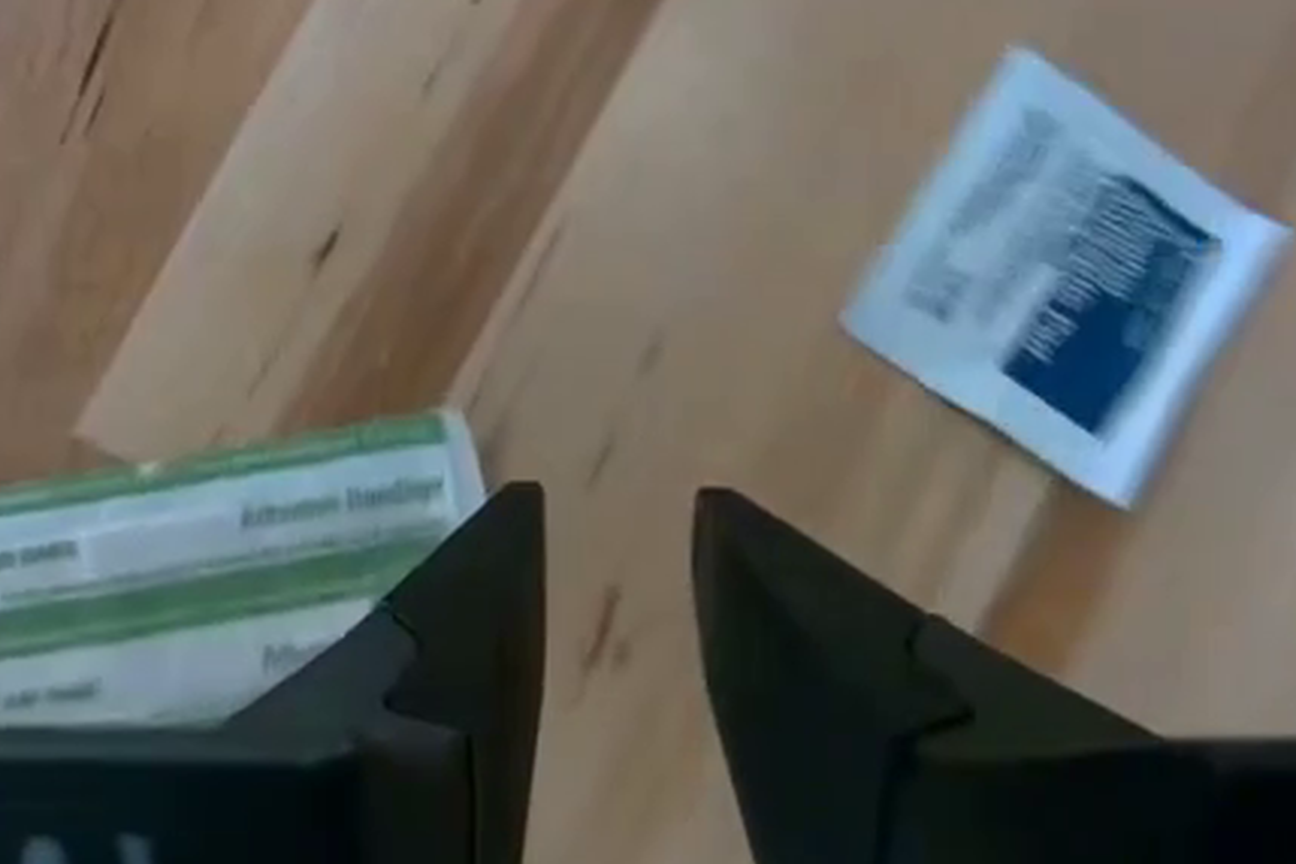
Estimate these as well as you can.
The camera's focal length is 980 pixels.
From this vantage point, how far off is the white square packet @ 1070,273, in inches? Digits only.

6.1

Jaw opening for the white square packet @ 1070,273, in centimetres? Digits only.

5.7

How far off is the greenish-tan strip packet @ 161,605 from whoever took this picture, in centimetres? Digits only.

14.1

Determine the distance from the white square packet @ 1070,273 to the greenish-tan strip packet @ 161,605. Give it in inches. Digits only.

5.9

